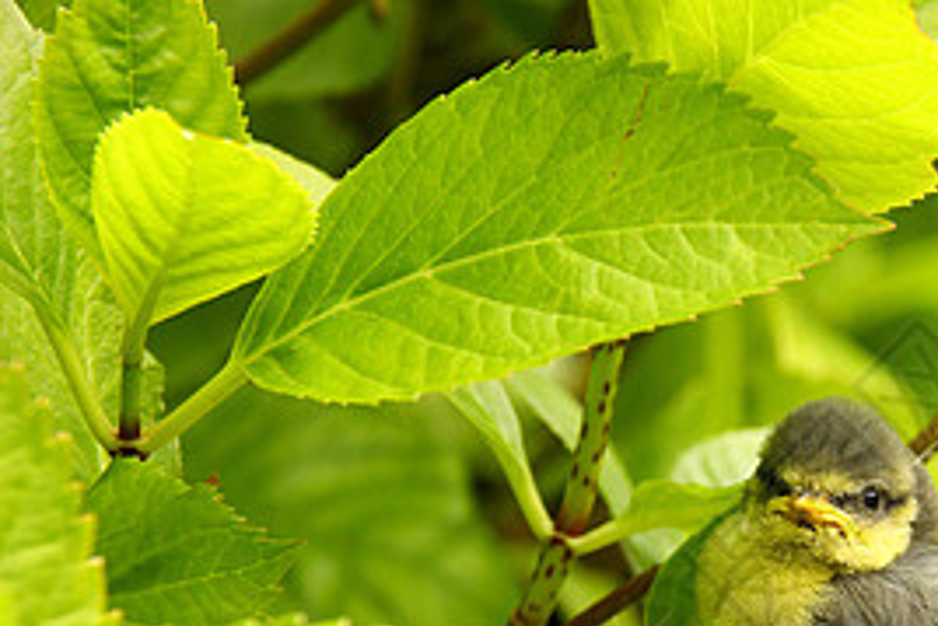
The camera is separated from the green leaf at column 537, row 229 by 12.6 inches.
